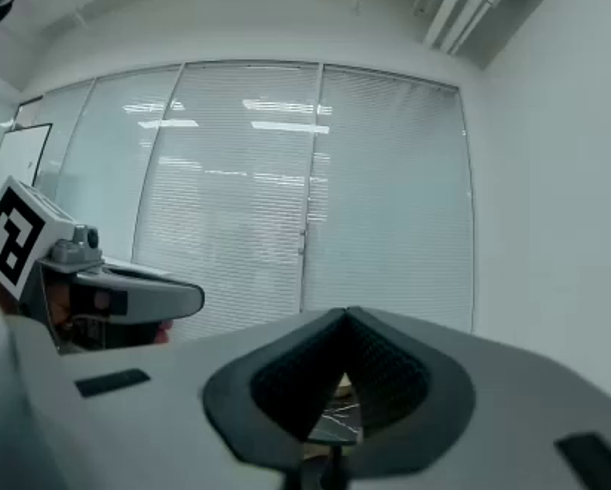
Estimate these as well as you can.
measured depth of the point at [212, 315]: 1.3 metres.
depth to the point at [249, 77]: 1.3 metres.
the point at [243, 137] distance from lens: 1.3 metres.
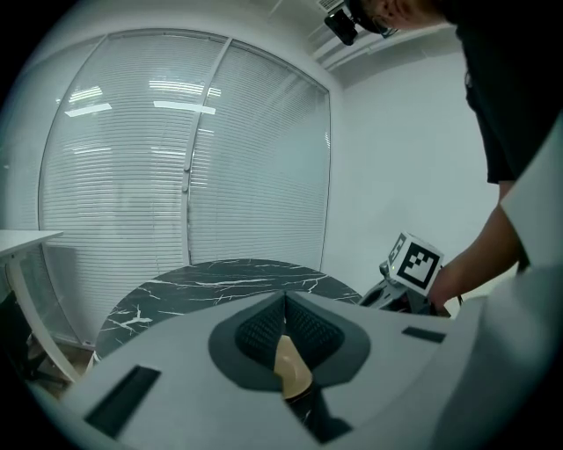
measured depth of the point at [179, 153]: 0.5 metres.
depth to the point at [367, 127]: 0.9 metres.
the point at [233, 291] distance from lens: 0.4 metres.
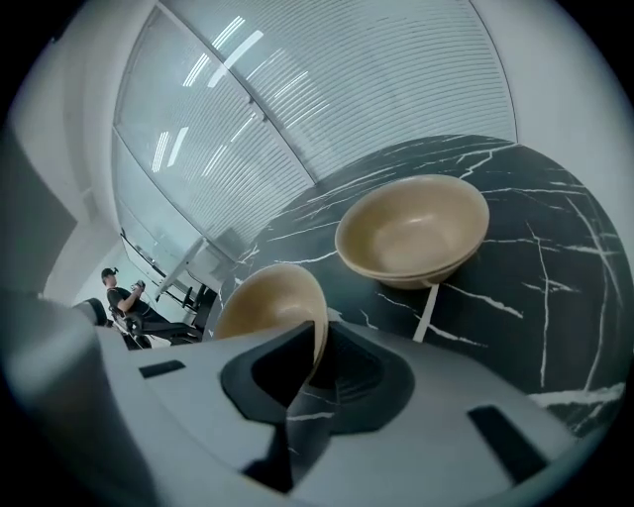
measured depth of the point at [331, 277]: 0.2 metres.
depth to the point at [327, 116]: 0.5 metres.
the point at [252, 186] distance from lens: 0.8 metres.
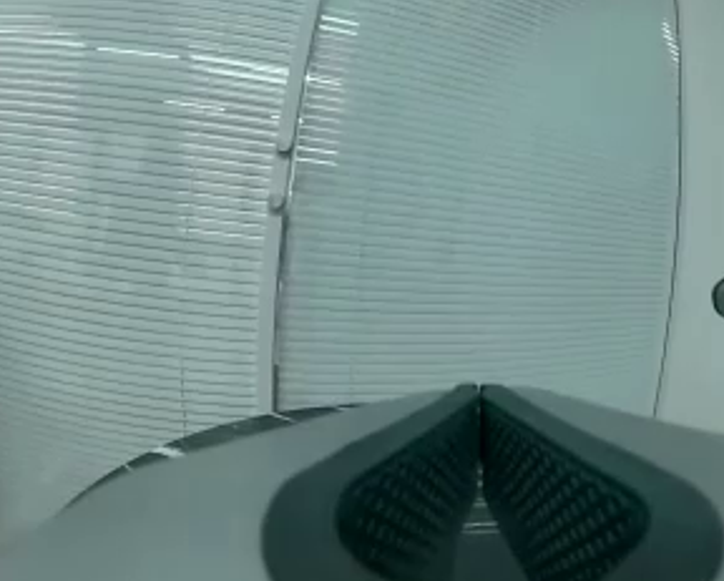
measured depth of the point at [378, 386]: 0.8 metres.
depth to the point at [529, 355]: 0.9 metres.
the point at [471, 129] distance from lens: 0.7 metres.
